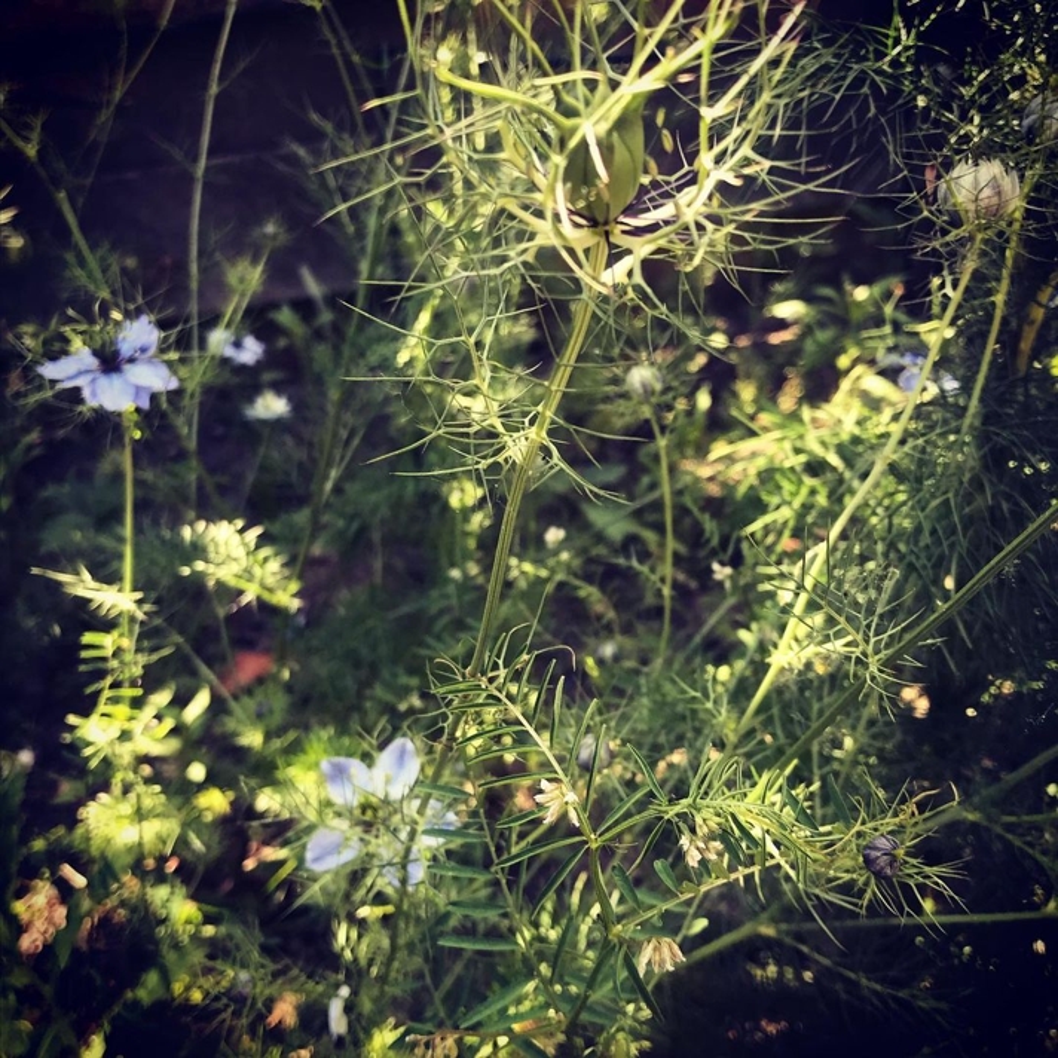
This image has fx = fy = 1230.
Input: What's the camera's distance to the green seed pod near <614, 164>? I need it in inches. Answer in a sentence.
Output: Measured from the camera, the green seed pod near <614, 164> is 8.0 in away.
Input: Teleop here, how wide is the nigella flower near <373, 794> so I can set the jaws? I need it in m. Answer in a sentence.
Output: Measured across, the nigella flower near <373, 794> comes to 0.034 m.
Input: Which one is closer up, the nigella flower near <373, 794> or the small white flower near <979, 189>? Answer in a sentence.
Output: Measured from the camera, the closer of the nigella flower near <373, 794> and the small white flower near <979, 189> is the small white flower.
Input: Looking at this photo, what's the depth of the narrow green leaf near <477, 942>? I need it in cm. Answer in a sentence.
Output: The narrow green leaf near <477, 942> sits 28.7 cm from the camera.
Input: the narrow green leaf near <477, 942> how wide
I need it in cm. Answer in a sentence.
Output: Width-wise, the narrow green leaf near <477, 942> comes in at 0.3 cm.
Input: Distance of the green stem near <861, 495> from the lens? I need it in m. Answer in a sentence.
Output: The green stem near <861, 495> is at a depth of 0.302 m.
